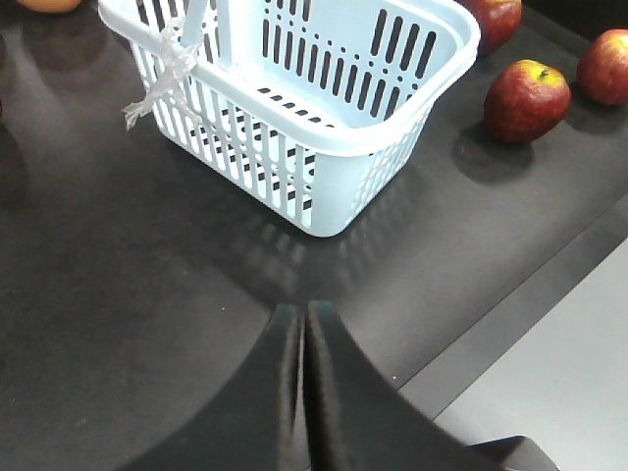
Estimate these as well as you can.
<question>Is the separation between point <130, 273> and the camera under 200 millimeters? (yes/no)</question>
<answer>No</answer>
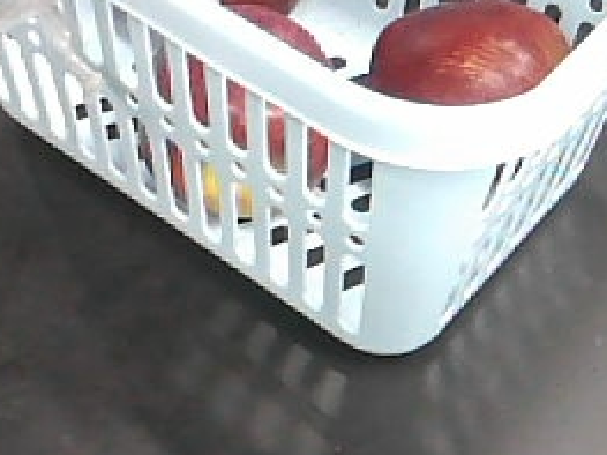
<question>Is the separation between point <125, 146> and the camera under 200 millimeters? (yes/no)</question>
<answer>No</answer>
